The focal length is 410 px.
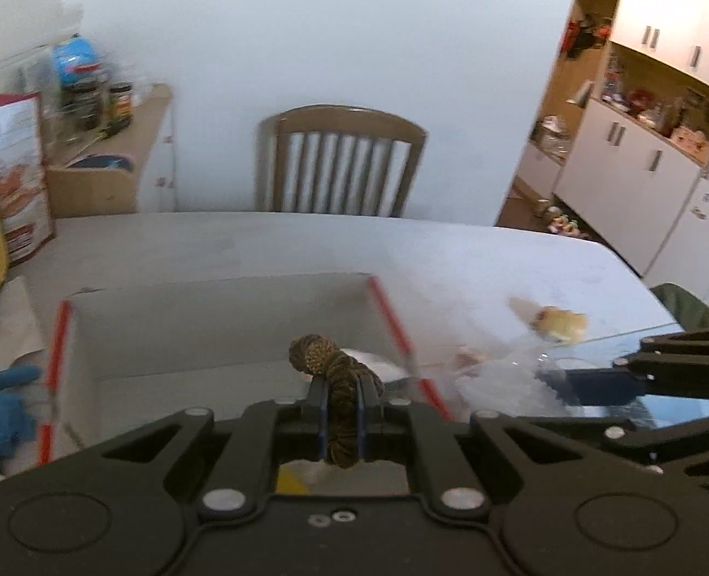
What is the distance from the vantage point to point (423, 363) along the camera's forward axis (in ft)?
1.412

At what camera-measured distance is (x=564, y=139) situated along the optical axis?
7.976 feet

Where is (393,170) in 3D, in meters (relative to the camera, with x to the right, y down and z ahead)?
(0.119, -0.362, 1.206)

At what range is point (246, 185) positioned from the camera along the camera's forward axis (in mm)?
1179

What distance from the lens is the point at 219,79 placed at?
94.7cm

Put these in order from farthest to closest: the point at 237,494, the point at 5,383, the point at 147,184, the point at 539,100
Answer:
the point at 539,100, the point at 147,184, the point at 5,383, the point at 237,494

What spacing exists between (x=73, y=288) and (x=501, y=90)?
1324 millimetres

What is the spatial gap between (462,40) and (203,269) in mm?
1066

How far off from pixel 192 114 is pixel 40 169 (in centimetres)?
69.6

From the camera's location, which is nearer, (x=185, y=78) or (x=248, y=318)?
(x=248, y=318)

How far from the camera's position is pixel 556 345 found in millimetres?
495

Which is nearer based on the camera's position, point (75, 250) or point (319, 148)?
point (75, 250)

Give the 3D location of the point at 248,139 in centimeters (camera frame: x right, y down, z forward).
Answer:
(-30.4, -43.0, 108.9)

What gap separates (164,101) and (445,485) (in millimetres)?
1064

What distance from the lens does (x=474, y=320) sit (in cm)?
50.2

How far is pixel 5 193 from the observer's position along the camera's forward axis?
13.52 inches

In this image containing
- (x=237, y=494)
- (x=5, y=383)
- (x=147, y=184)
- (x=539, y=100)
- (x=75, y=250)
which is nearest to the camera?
(x=237, y=494)

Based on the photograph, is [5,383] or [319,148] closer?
[5,383]

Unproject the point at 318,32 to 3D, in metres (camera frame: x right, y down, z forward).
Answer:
(-0.094, -0.695, 0.939)

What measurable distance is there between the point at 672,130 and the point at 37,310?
113.65 inches

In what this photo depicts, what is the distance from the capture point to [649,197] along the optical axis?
5.952ft

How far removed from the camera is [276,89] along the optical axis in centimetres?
101.6

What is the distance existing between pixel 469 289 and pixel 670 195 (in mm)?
1998
